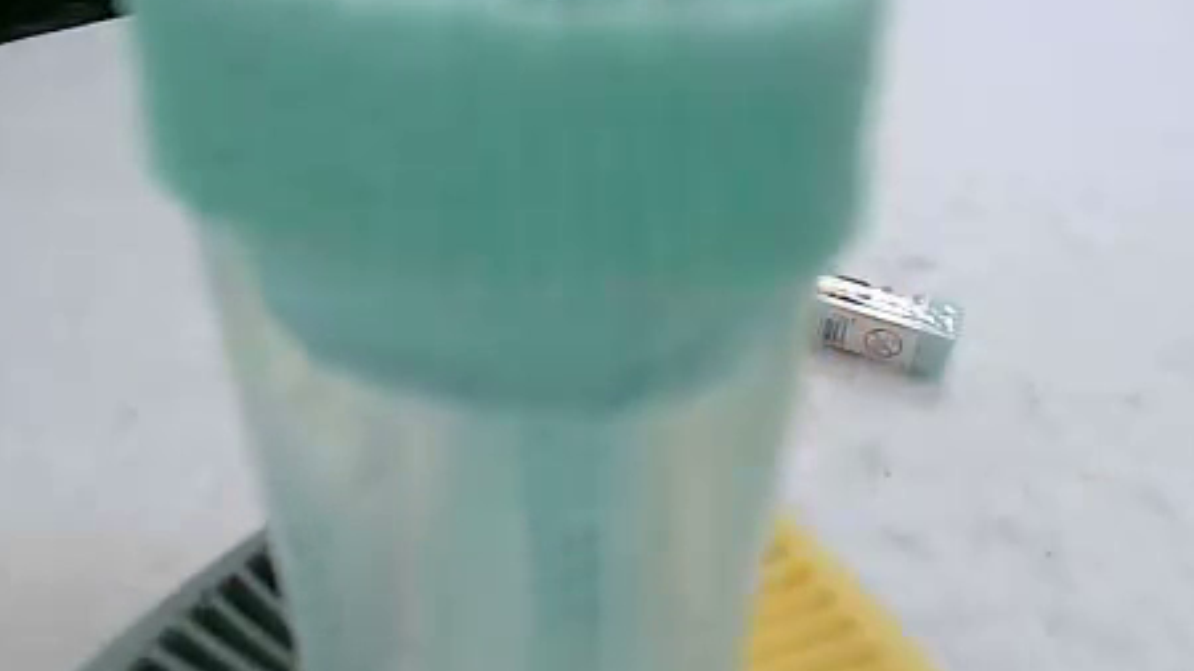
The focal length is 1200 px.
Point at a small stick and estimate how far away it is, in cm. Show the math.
Position in the image: (884, 324)
Edges: (816, 309), (954, 347)
Span in pixels = √((954 − 816)² + (347 − 309)²) = 143 px
Real span ≈ 3.7 cm
Distance = focal length × real span / span in pixels = 1200 × 3.7 / 143 = 31.0 cm
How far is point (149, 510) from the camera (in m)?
0.288
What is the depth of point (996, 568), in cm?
27.7
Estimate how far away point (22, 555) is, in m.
0.279
